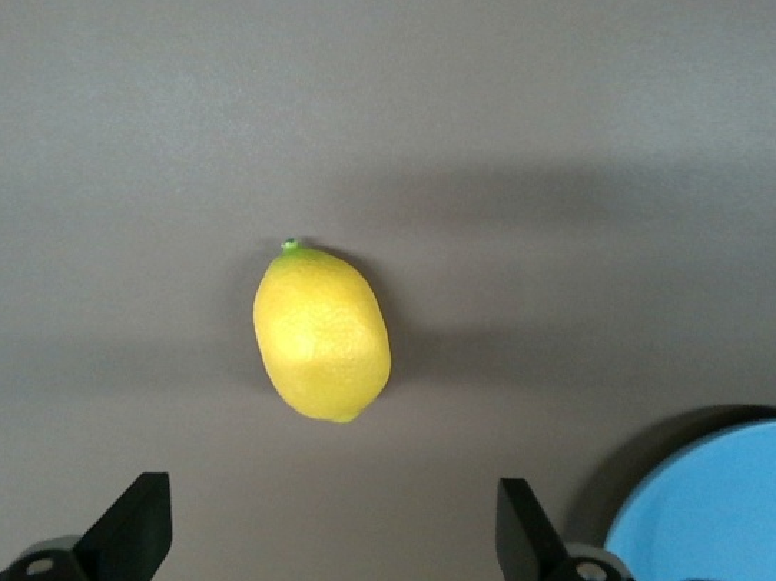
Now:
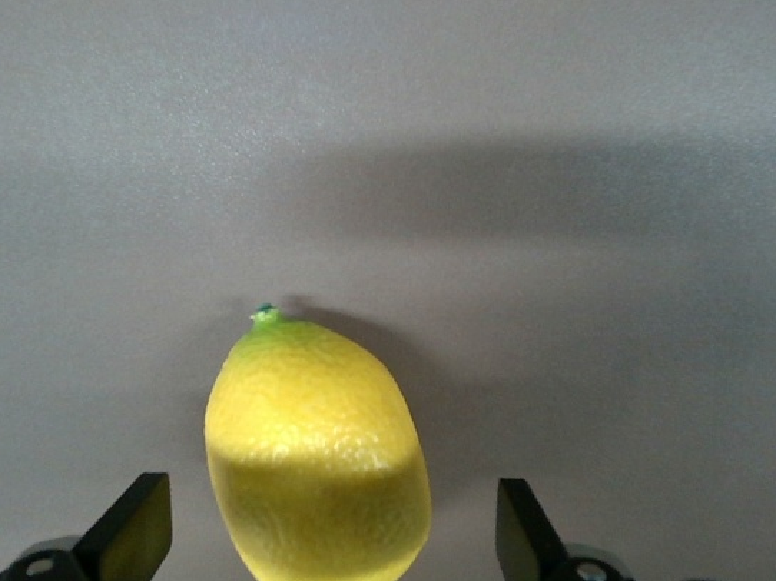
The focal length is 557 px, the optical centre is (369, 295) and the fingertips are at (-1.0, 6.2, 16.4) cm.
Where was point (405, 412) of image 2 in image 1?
[376, 305]
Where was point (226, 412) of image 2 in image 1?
[270, 297]
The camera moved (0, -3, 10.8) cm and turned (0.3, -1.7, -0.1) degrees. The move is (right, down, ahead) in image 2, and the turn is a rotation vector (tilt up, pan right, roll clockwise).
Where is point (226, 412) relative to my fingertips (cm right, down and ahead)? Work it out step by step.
In image 1: (270, 297)
Lens distortion: small
Without the rotation = (270, 297) rotated by (-0.3, 1.7, 0.1) degrees = (287, 300)
Disparity in y = 300 − 412 = -112 px
Pixels from centre = 300 − 295 = 5 px
Depth = (focal length × move down − pixels from centre × move ahead) ÷ disparity = (557 × (-3) − 5 × 10.8) ÷ (-112) = (-1671 − 54) ÷ (-112) = -1725 ÷ (-112) = 15.4 cm
Right of the camera = (x − centre x) × depth ÷ focal length = (226 − 369) × 15.4 ÷ 557 = -4.0 cm
Down from the camera = (y − centre y) × depth ÷ focal length = (412 − 295) × 15.4 ÷ 557 = 3.2 cm
Offset = (right, down, depth) − fingertips = (-4.0, 3.2, 15.4) − (-1.0, 6.2, 16.4) = (-3.0, -3.0, -1.0) cm
Would closing now pinch that exact spot? no
